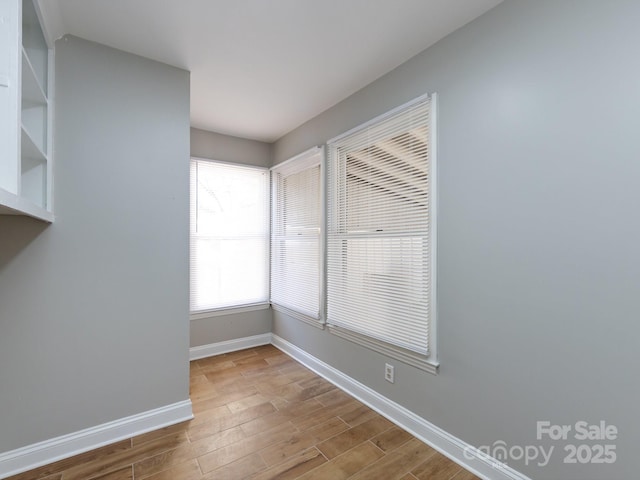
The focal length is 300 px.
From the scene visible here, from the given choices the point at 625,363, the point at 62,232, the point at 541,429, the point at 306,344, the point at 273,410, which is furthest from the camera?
the point at 306,344

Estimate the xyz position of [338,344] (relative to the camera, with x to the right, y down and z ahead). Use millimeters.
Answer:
(170, 963, 2754)

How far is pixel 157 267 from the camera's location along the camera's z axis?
2150mm

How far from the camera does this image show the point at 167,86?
2199mm

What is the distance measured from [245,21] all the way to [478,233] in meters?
1.85

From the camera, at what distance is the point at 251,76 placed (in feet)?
7.75

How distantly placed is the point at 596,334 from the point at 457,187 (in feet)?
3.18

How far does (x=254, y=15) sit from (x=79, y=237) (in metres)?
1.73

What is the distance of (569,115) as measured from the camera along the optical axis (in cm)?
139

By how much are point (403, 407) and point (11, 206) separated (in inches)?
94.6

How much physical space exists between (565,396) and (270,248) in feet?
10.2

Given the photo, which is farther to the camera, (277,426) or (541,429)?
(277,426)

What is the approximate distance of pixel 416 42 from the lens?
1942mm

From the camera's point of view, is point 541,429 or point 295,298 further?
point 295,298

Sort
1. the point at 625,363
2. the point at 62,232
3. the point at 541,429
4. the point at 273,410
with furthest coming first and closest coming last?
the point at 273,410
the point at 62,232
the point at 541,429
the point at 625,363

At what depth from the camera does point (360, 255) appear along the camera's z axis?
2523 millimetres

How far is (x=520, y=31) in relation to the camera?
1.54 meters

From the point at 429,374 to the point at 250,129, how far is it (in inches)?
119

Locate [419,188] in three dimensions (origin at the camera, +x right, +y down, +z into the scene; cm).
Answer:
(68, -35, 204)

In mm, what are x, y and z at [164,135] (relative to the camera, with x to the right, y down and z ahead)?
(-1133, -761, 2178)

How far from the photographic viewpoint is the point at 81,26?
5.94 feet

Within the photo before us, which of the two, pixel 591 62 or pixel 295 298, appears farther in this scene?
pixel 295 298

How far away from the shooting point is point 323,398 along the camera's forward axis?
2510 mm
